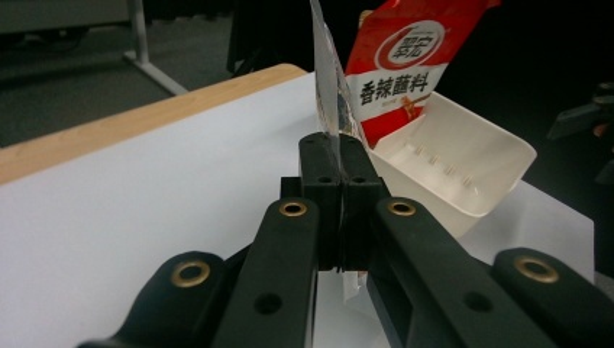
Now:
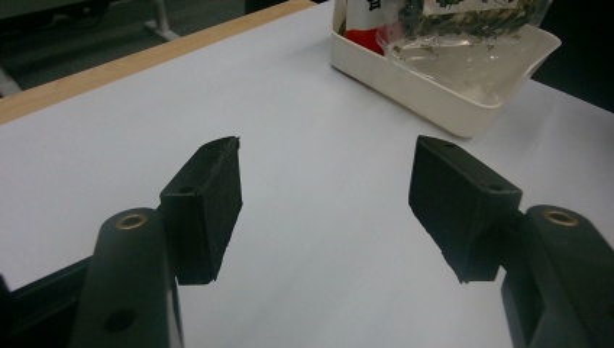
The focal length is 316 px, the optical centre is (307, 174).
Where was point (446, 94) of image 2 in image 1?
[435, 199]
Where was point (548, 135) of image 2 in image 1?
[526, 237]
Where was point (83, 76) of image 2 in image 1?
[50, 141]
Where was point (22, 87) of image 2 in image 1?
out of view
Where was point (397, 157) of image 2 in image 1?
hidden
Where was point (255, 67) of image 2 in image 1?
[241, 144]
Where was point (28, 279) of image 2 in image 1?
out of view
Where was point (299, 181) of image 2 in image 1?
hidden
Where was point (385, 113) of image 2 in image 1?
hidden
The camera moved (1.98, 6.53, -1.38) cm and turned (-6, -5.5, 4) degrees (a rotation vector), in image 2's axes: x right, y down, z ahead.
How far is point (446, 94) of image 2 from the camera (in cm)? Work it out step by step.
Match in image 1: (435, 199)
Lens distortion: small
Corrected for the turn = (435, 199) rotated by (6, 5.5, -4) degrees = (472, 156)
Parallax in y = 156 - 94 = 62 px
Pixels from centre = 156 - 174 = -18 px
Depth = (focal length · move down - pixels from centre · move ahead) / parallax = (316 · 6.53 - (-18) · (-1.38)) / 62 = (2063.48 - 24.84) / 62 = 2038.64 / 62 = 32.9 cm
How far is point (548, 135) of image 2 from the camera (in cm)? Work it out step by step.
Match in image 1: (526, 237)
Lens distortion: small
Corrected for the turn = (526, 237) rotated by (6, 5.5, -4) degrees = (574, 189)
Parallax in y = 189 - 135 = 54 px
Pixels from centre = 189 - 174 = 15 px
Depth = (focal length · move down - pixels from centre · move ahead) / parallax = (316 · 6.53 - 15 · (-1.38)) / 54 = (2063.48 - (-20.7)) / 54 = 2084.18 / 54 = 38.6 cm
